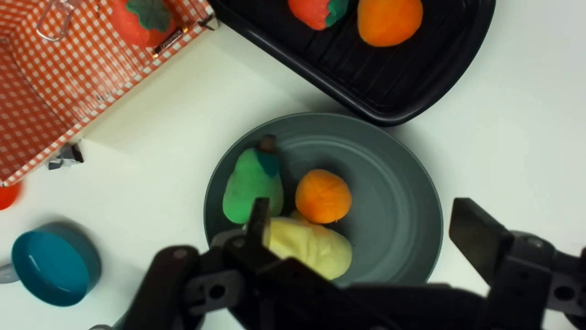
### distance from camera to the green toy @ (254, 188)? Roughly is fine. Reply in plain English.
The green toy @ (254, 188) is at a depth of 32 cm.

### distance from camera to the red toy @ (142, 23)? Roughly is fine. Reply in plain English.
The red toy @ (142, 23) is at a depth of 30 cm.

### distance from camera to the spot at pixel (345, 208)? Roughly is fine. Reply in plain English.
The spot at pixel (345, 208) is at a depth of 33 cm.

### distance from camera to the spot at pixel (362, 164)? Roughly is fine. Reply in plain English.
The spot at pixel (362, 164) is at a depth of 35 cm.

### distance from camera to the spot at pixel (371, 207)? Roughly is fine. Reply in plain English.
The spot at pixel (371, 207) is at a depth of 36 cm.

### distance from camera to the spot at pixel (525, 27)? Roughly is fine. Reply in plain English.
The spot at pixel (525, 27) is at a depth of 30 cm.

